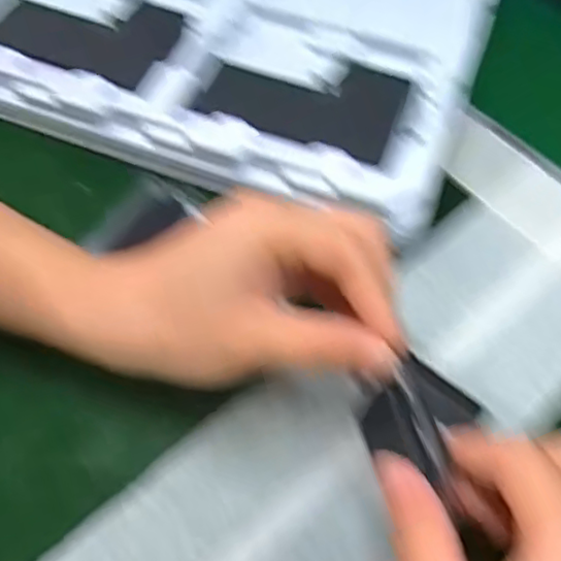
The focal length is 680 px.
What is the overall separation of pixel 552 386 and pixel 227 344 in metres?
0.16

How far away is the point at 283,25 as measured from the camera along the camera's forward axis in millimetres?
383

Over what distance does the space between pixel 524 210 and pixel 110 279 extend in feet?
0.70

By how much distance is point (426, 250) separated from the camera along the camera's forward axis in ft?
1.10

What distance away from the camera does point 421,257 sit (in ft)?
1.10

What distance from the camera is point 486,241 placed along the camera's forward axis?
0.34 m

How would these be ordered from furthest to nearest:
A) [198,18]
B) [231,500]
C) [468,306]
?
[198,18] > [468,306] > [231,500]

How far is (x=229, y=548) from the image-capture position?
0.27 meters

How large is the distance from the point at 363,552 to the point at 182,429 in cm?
8.6

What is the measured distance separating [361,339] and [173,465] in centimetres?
9.9

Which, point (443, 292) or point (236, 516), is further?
point (443, 292)

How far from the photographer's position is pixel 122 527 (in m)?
0.27

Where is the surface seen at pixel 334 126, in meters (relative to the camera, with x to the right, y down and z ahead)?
(0.029, -0.082, 0.351)

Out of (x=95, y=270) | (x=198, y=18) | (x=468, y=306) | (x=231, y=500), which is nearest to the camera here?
(x=95, y=270)

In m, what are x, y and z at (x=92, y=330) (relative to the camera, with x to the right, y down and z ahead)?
(-0.068, 0.017, 0.249)

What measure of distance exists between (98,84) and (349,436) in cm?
21.4

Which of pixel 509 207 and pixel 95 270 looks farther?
pixel 509 207

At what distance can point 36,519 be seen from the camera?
0.27 m

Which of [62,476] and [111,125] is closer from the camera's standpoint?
[62,476]

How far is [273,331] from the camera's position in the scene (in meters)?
0.24

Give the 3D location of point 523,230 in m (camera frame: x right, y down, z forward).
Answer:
(0.122, -0.026, 0.340)

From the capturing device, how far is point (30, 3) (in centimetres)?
38.0

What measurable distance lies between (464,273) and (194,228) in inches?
5.86
